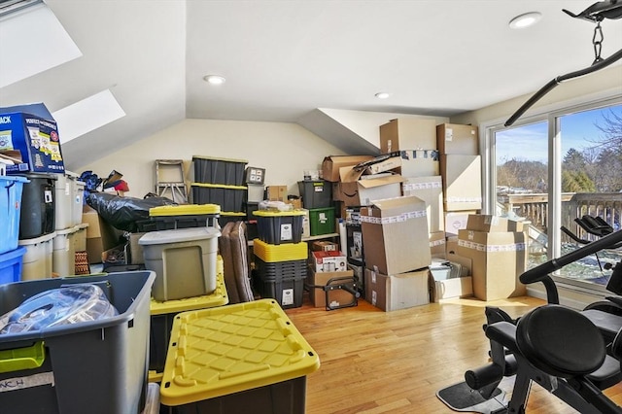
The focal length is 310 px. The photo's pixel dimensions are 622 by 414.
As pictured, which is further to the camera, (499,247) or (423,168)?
(423,168)

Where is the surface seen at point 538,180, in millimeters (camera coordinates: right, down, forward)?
(2548, -299, 3473)

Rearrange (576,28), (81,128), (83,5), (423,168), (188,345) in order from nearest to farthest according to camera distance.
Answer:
(188,345)
(83,5)
(576,28)
(81,128)
(423,168)

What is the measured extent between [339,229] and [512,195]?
216cm

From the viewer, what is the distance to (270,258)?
316 cm

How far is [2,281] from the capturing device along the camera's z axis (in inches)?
46.7

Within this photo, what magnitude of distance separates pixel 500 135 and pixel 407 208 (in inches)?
69.1

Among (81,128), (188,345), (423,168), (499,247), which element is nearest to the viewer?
(188,345)

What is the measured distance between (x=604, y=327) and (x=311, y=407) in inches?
60.8

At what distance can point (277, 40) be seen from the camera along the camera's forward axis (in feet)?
6.60

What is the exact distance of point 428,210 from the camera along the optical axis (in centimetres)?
384

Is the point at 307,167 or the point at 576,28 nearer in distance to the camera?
the point at 576,28

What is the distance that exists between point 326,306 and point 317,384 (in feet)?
4.30

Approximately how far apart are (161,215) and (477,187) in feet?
12.3

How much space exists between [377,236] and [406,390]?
5.21ft

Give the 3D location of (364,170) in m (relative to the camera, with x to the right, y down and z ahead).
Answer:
(0.65, -0.44, 3.75)

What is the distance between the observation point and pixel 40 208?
1.48m

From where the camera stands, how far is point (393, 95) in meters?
3.30

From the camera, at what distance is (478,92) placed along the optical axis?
331 centimetres

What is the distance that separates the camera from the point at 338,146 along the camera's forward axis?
4625mm

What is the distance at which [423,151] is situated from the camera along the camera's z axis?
3.86 metres

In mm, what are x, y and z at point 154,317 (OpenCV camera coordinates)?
(-712, 500, 1408)

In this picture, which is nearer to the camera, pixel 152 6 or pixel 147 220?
pixel 152 6
